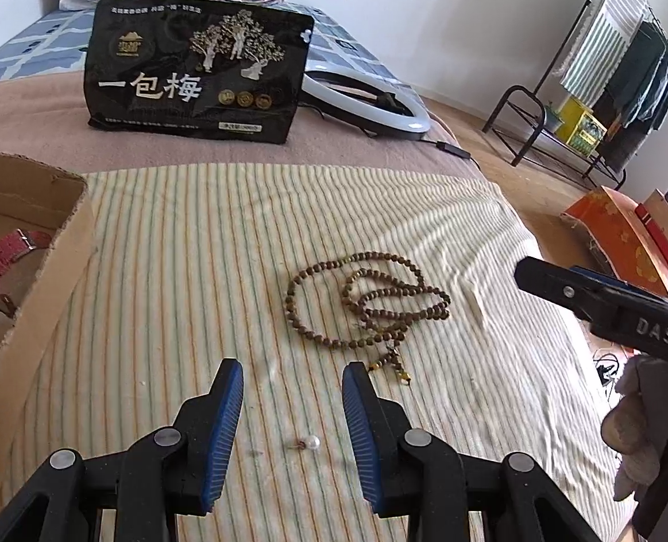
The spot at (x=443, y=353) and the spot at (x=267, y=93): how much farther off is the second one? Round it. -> That's about 2 in.
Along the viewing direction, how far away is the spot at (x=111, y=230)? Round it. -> Looks like 9 in.
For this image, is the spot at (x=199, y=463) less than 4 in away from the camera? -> Yes
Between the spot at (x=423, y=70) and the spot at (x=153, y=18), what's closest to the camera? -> The spot at (x=153, y=18), I think.
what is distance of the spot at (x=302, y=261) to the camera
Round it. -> 11 in, roughly.
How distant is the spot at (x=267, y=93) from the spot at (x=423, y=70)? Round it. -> About 67 in, straight-line.
